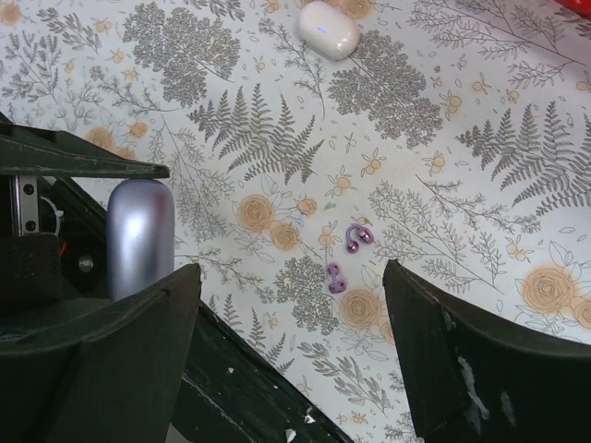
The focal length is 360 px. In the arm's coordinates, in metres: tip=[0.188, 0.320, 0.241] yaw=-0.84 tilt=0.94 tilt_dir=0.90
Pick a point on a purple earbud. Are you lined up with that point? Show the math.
Purple earbud: pixel (364, 234)
Where the gripper would land if lowered straight down: (345, 255)
Gap right in the picture ≈ 0.019 m
Gap up in the picture ≈ 0.020 m
Picture right, in the arm's axes = (cos(yaw), sin(yaw)) = (cos(-0.84), sin(-0.84)) = (0.667, -0.745)
Picture up, in the arm's axes = (-sin(yaw), cos(yaw)) = (0.745, 0.667)
Move = gap right · picture right + gap up · picture up = 0.019 · (0.667, -0.745) + 0.020 · (0.745, 0.667) = (0.028, -0.001) m
Goal = tip + move = (0.188, 0.320) + (0.028, -0.001) = (0.216, 0.319) m
Length of the move = √(0.028² + (-0.001)²) = 0.028 m
Lined up (within 0.02 m)? 0.028 ≥ 0.02, so no
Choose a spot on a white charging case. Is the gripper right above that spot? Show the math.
White charging case: pixel (325, 28)
Where the gripper would land if lowered straight down: (345, 255)
Gap right in the picture ≈ -0.016 m
Gap up in the picture ≈ 0.223 m
Picture right, in the arm's axes = (cos(yaw), sin(yaw)) = (cos(-0.84), sin(-0.84)) = (0.667, -0.745)
Picture up, in the arm's axes = (-sin(yaw), cos(yaw)) = (0.745, 0.667)
Move = gap right · picture right + gap up · picture up = -0.016 · (0.667, -0.745) + 0.223 · (0.745, 0.667) = (0.155, 0.161) m
Goal = tip + move = (0.188, 0.320) + (0.155, 0.161) = (0.343, 0.481) m
Length of the move = √(0.155² + 0.161²) = 0.223 m
Lined up (within 0.02 m)? 0.223 ≥ 0.02, so no
